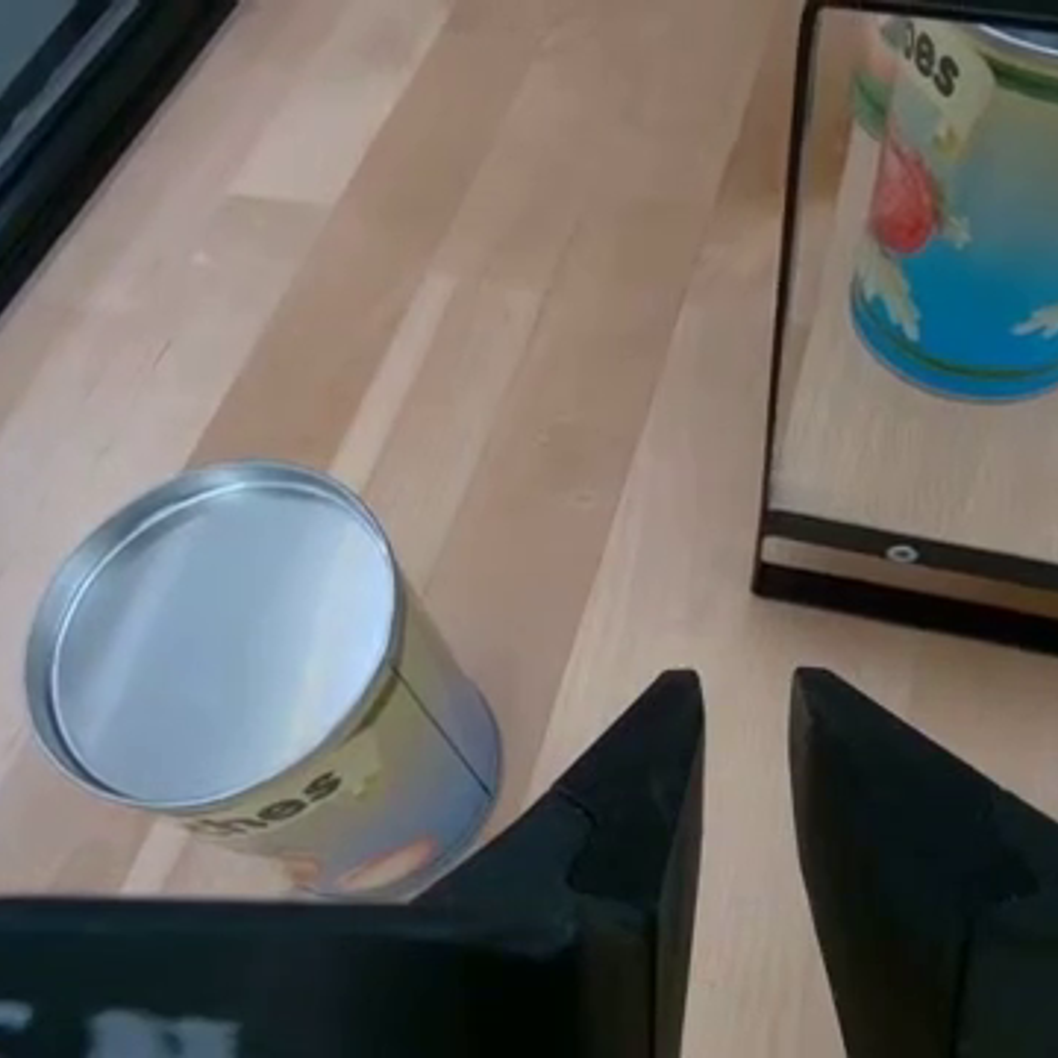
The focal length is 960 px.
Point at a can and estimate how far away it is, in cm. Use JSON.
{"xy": [254, 700], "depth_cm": 16.6}
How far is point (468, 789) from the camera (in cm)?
23.0
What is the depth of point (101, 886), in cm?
24.2
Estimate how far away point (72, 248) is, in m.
0.36
